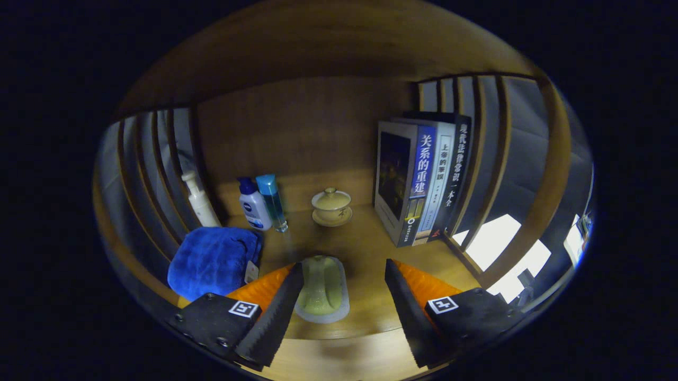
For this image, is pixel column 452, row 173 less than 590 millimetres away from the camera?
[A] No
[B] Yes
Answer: B
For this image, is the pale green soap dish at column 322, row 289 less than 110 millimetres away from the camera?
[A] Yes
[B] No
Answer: B
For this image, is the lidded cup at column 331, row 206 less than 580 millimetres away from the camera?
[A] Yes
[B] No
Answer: A
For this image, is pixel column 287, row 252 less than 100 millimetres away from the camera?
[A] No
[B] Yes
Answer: A
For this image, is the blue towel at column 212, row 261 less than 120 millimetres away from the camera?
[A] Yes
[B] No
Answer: B
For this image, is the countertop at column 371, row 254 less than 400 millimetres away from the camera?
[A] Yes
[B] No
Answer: A
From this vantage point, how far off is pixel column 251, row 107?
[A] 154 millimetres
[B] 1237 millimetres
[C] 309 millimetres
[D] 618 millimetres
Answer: C
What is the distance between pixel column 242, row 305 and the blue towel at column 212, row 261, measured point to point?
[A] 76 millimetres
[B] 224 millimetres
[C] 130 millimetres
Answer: B
